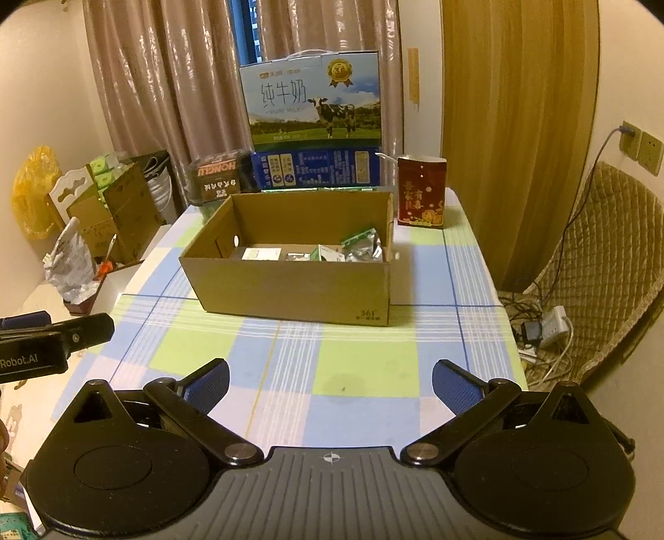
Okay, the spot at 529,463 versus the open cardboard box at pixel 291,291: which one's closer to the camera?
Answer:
The spot at 529,463 is nearer.
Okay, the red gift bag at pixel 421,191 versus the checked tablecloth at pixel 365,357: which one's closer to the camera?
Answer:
The checked tablecloth is nearer.
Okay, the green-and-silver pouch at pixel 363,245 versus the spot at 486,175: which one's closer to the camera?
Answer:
The green-and-silver pouch at pixel 363,245 is nearer.
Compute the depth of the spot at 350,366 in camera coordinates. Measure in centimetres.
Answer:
That's 44 cm.
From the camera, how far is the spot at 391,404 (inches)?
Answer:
Somewhere near 15 in.
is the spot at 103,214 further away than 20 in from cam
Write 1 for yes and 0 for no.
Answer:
1
